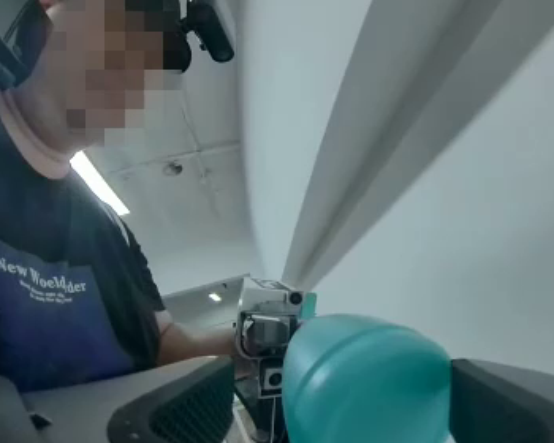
Q1. How far does the camera sit from the surface at (379, 90)? Roughly is fine.
A1. roughly 417 mm

Q2. Tell me the distance from the viewpoint to the surface at (216, 211). Roughly is fine.
A2. roughly 3876 mm

Q3. Say how far the surface at (421, 103) is from the surface at (398, 127). Roughly is fine.
A3. roughly 89 mm

Q4. Along the viewing direction, how far away is the surface at (280, 231)? Roughly is fine.
A4. roughly 1231 mm

Q5. Identify whichever of the surface at (398, 127) and the surface at (494, 347) lies farther from the camera.
A5. the surface at (398, 127)

Q6. Depth estimate for the surface at (421, 103), please. Roughly is fine.
A6. roughly 401 mm

Q7. Let me know the depth of the surface at (176, 201). Roughly is fine.
A7. roughly 3465 mm

Q8. I need the actual distance from the surface at (176, 201) to the surface at (494, 347), not the on-screen one. Roughly is fine.
A8. roughly 3709 mm

